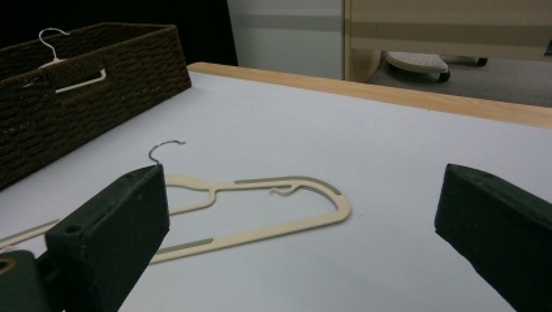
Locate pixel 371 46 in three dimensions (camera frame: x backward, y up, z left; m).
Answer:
(-1.418, 0.553, -0.484)

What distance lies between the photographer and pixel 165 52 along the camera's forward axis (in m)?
0.508

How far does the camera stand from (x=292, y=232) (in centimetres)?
26.1

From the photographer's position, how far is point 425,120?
14.76 inches

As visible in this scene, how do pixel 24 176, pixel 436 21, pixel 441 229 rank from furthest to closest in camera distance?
1. pixel 436 21
2. pixel 24 176
3. pixel 441 229

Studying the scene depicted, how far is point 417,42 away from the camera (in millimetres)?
1291

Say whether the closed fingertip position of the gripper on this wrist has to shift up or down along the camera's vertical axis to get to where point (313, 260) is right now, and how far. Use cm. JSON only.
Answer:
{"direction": "down", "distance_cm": 8.1}

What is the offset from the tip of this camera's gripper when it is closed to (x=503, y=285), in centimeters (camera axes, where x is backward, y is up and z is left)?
(4.4, -2.5, -4.7)

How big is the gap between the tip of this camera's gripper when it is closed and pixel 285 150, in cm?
25.1

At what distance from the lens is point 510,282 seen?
6.6cm

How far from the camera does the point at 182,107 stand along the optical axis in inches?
20.04

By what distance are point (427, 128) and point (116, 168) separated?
1.362 feet

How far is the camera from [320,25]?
1.445m

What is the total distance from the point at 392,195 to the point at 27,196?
1.439 ft

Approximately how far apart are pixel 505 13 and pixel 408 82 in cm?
69.2

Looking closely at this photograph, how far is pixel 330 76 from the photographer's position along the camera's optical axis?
62.56 inches

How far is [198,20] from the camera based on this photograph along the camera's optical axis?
4.614 feet

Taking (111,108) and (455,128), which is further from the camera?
(111,108)

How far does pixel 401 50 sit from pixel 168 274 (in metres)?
1.441

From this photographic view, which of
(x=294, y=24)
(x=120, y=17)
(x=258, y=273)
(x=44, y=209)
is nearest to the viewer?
(x=258, y=273)

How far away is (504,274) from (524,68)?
2260 mm

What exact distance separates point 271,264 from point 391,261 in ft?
0.318

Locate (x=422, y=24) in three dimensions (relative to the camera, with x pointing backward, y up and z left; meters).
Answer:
(-1.240, 0.583, -0.649)

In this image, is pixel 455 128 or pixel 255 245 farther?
pixel 455 128

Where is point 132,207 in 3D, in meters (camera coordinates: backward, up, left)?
(-0.064, -0.012, 0.033)

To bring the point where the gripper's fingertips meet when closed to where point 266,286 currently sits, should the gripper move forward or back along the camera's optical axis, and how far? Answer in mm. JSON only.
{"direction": "forward", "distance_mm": 111}

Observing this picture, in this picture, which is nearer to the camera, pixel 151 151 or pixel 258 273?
pixel 258 273
